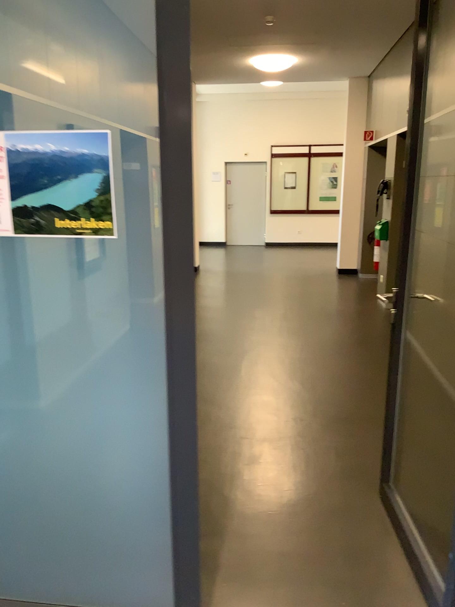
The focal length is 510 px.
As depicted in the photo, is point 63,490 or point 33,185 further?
point 63,490

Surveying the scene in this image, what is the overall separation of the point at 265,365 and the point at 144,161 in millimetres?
3149

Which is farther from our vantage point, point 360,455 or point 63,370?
point 360,455

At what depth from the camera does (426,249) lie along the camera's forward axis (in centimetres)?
226

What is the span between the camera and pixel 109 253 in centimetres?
148

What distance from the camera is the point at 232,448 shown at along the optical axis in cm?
304

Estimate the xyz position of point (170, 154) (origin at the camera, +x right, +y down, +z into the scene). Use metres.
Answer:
(-0.15, -0.38, 1.35)

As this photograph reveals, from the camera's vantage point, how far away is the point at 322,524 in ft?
7.71

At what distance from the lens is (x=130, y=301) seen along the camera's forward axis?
4.95 feet

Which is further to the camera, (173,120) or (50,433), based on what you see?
(50,433)

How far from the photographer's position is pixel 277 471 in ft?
9.11

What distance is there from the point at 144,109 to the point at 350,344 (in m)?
3.93

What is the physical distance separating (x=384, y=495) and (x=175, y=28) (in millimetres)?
2272

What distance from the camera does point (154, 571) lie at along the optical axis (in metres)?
1.72

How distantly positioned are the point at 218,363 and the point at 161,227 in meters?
3.10

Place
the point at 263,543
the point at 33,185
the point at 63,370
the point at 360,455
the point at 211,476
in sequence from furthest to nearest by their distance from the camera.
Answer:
the point at 360,455 → the point at 211,476 → the point at 263,543 → the point at 63,370 → the point at 33,185

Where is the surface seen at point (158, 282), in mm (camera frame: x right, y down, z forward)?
(-192, -42, 1433)

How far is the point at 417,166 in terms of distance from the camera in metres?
2.13

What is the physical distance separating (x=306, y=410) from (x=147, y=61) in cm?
271

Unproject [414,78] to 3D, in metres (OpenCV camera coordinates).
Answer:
(0.79, -0.92, 2.13)

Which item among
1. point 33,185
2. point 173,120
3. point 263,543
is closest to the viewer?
point 173,120

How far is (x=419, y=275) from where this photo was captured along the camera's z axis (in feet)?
7.52

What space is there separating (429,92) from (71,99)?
1455mm
